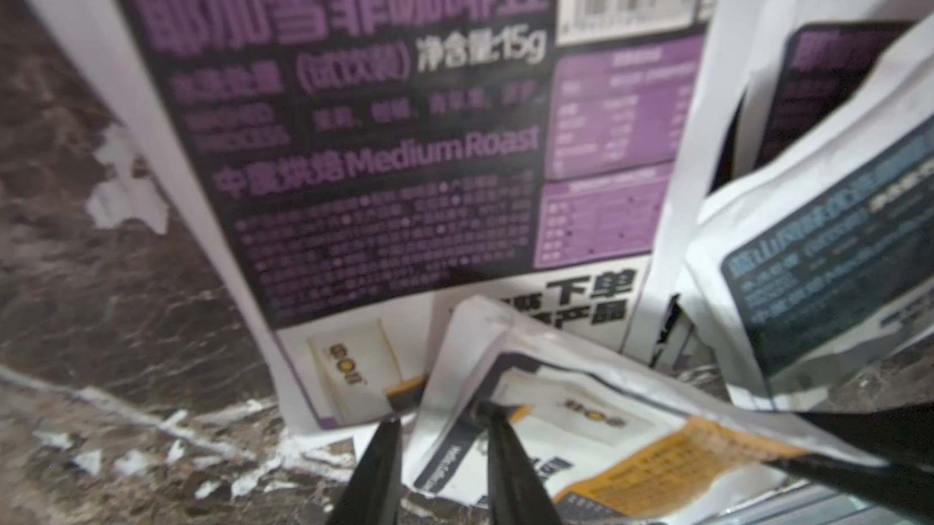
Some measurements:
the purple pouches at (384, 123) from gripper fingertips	75 mm
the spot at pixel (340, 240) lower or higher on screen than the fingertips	higher
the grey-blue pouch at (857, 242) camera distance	89 mm
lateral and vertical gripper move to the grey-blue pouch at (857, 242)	right by 97 mm / up by 45 mm
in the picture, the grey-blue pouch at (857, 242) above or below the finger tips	above
